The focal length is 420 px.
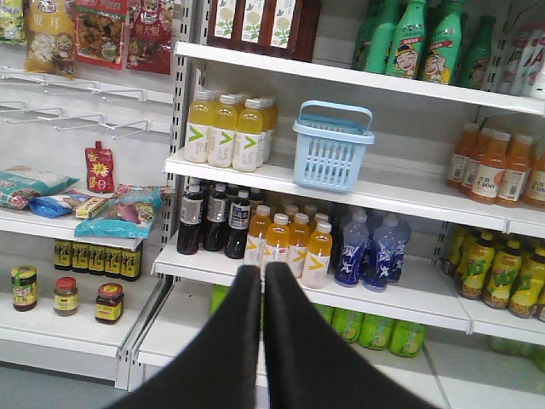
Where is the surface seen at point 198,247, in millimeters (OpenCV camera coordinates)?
(-161, 155, 1097)

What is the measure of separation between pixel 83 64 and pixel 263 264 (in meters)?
0.878

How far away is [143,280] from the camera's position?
1351mm

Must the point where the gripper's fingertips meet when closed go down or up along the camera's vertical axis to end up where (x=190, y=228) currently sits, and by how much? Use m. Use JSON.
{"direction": "down", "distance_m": 0.073}

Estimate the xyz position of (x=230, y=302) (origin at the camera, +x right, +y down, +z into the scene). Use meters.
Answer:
(-0.007, 0.025, 0.091)

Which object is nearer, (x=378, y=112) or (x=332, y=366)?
(x=332, y=366)

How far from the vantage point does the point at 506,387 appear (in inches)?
50.07

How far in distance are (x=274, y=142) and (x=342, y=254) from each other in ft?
1.280

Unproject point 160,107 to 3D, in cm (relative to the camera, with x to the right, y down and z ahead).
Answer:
(-29.2, -23.5, 122.9)

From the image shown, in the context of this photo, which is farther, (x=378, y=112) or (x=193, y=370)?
(x=378, y=112)

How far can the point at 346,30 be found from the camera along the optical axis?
49.85 inches

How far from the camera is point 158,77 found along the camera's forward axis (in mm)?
1204

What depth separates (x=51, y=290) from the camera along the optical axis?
4.529 feet

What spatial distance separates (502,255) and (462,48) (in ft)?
1.980

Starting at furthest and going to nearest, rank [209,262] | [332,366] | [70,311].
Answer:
[70,311] → [209,262] → [332,366]

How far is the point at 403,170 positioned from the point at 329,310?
0.456 m

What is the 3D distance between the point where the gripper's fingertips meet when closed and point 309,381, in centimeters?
5.5

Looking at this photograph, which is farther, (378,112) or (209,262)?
(378,112)

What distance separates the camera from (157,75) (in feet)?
3.945

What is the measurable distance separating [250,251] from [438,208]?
45.1 cm

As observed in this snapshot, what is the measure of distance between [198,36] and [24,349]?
1.076 metres

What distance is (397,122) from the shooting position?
1.197 meters

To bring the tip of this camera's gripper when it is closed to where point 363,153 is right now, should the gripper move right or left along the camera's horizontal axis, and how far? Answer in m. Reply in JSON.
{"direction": "right", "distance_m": 0.218}

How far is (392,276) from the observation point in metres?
1.086

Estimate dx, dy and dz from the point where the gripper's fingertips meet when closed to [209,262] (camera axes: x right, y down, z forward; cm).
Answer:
(-13.0, 15.5, 93.5)

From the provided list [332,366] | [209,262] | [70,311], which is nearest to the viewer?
[332,366]

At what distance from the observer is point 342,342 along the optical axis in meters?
0.081
